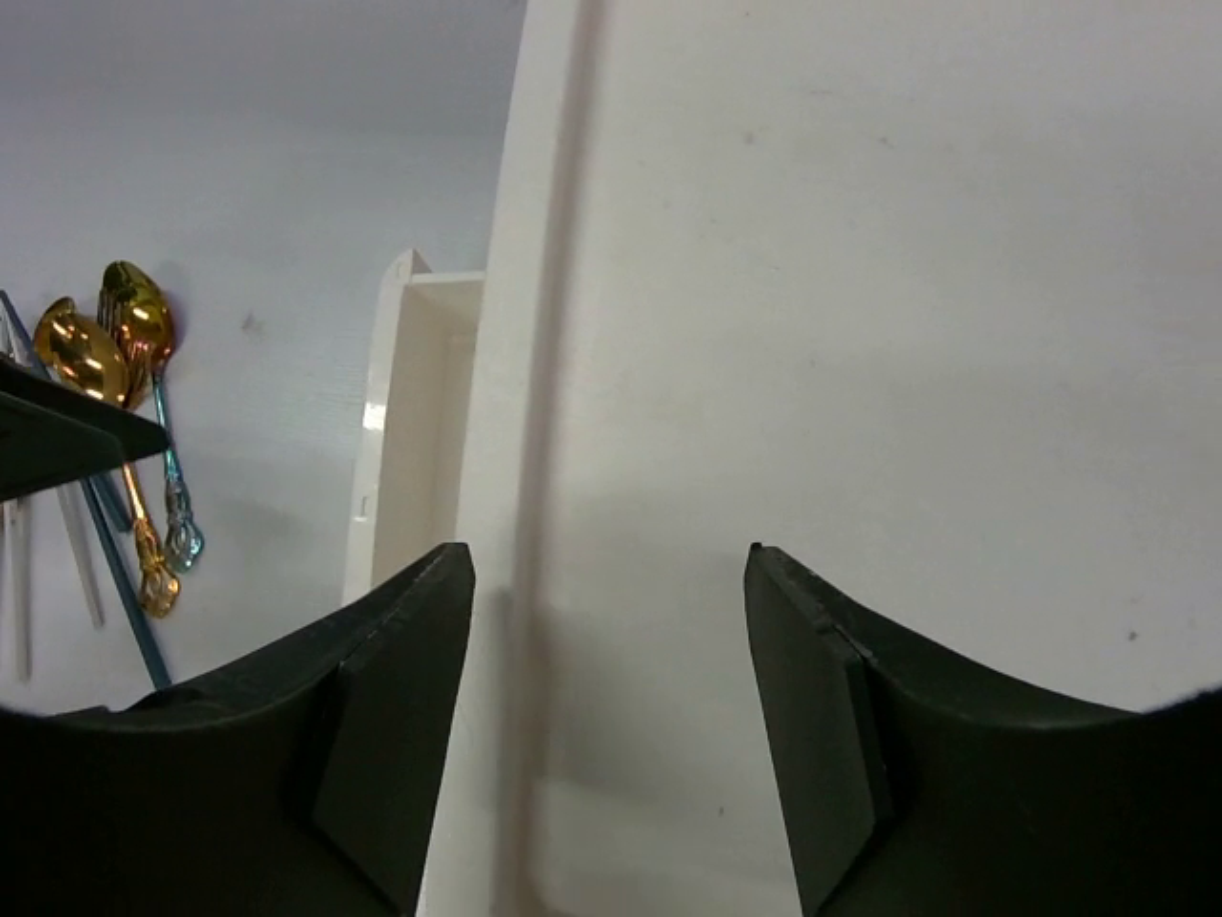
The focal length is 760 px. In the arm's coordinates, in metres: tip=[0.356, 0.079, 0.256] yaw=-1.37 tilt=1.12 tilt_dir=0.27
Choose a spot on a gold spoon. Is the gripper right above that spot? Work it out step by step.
Gold spoon: pixel (134, 306)
Going straight down, the gripper lands at: (616, 569)
Offset right in the picture ≈ -0.333 m
Offset up in the picture ≈ 0.190 m
Picture right, in the arm's axes = (cos(yaw), sin(yaw)) = (cos(-1.37), sin(-1.37)) = (0.199, -0.980)
Picture up, in the arm's axes = (-sin(yaw), cos(yaw)) = (0.980, 0.199)
Move = offset right × picture right + offset up × picture up = -0.333 × (0.199, -0.980) + 0.190 × (0.980, 0.199) = (0.120, 0.364) m
New position = tip + move = (0.356, 0.079) + (0.120, 0.364) = (0.476, 0.443) m
Length of the move = √(0.120² + 0.364²) = 0.383 m
Lined up (within 0.02 m)? 0.383 ≥ 0.02, so no
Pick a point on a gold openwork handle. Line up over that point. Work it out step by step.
Gold openwork handle: pixel (159, 583)
Going straight down, the gripper lands at: (616, 569)
Offset right in the picture ≈ -0.310 m
Offset up in the picture ≈ 0.022 m
Picture right, in the arm's axes = (cos(yaw), sin(yaw)) = (cos(-1.37), sin(-1.37)) = (0.199, -0.980)
Picture up, in the arm's axes = (-sin(yaw), cos(yaw)) = (0.980, 0.199)
Move = offset right × picture right + offset up × picture up = -0.310 × (0.199, -0.980) + 0.022 × (0.980, 0.199) = (-0.040, 0.308) m
New position = tip + move = (0.356, 0.079) + (-0.040, 0.308) = (0.316, 0.387) m
Length of the move = √((-0.040)² + 0.308²) = 0.311 m
Lined up before moving (within 0.02 m)? 0.311 ≥ 0.02, so no
